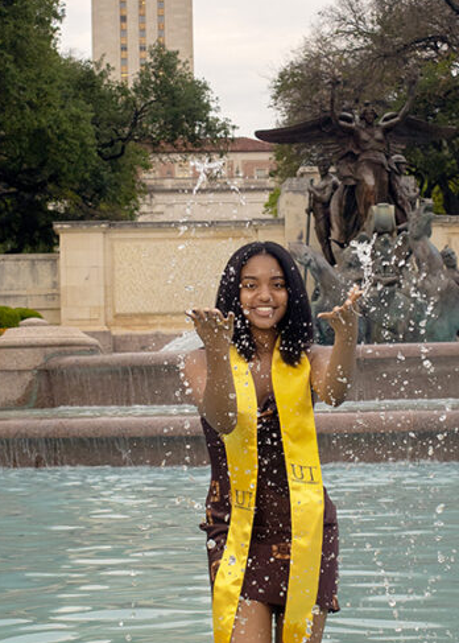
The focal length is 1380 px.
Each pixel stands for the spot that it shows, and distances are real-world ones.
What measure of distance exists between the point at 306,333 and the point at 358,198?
17739 millimetres

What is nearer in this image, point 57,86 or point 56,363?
point 56,363

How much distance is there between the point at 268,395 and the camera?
4.27 metres

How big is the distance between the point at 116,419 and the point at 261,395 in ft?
24.2

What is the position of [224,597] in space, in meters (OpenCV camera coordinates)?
(-0.01, 0.83, 4.19)

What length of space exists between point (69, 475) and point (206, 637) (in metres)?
5.57

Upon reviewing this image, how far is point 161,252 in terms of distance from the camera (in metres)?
30.8

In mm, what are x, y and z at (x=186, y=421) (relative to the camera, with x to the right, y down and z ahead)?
(-346, 811, 11217)

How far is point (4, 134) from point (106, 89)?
10650mm

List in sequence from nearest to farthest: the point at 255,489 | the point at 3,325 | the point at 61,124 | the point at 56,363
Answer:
the point at 255,489
the point at 56,363
the point at 3,325
the point at 61,124

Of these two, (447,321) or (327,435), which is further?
(447,321)

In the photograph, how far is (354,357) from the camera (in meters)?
4.27

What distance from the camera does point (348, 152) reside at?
2210 centimetres

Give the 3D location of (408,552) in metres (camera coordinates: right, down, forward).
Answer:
(0.94, 1.21, 7.26)

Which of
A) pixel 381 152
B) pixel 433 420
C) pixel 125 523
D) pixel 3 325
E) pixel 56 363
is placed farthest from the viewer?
pixel 3 325

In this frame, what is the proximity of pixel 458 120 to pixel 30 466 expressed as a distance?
112 feet

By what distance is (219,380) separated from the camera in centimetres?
404

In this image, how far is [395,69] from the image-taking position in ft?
124

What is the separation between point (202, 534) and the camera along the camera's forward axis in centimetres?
808

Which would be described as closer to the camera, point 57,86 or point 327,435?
point 327,435

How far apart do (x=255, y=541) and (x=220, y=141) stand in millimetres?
49971

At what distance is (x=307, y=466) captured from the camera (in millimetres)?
4230

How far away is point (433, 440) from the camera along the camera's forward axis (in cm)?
1076
